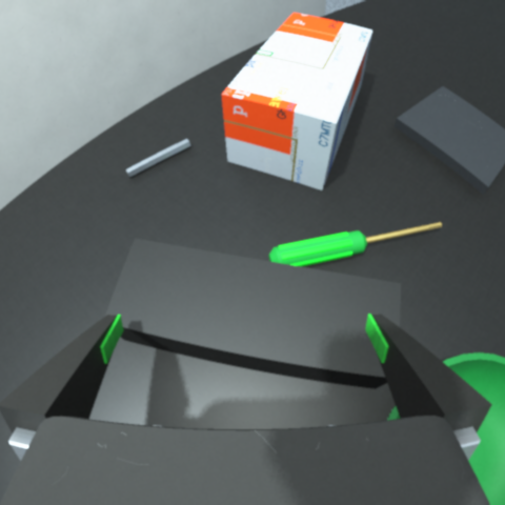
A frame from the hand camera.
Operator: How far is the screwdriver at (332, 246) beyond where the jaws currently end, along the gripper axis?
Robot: 0.053 m
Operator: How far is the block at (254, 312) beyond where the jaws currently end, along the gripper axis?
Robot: 0.013 m
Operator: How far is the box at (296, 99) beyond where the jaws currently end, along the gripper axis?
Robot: 0.078 m
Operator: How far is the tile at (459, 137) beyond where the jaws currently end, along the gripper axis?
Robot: 0.128 m
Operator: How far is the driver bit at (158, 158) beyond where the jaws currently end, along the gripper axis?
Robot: 0.116 m
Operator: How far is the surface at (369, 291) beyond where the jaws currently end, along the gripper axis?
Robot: 0.019 m
